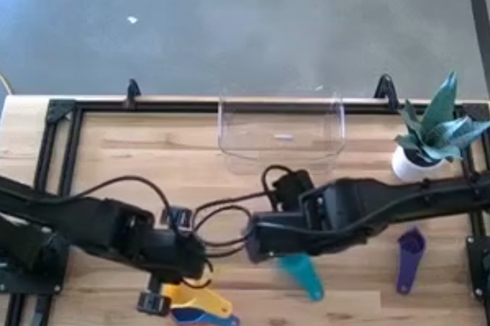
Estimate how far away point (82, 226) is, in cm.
69.4
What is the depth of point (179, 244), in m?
0.724
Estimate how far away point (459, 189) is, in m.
0.633
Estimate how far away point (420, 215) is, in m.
0.632
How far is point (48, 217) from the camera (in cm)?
68.5
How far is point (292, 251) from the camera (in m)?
0.666
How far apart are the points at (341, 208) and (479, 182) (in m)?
0.175
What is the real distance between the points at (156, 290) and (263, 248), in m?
0.275
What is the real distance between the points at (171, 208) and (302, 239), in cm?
30.1
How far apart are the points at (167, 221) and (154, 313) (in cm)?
15.1
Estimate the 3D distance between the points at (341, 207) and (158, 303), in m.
0.373
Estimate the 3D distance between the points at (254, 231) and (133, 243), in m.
0.176
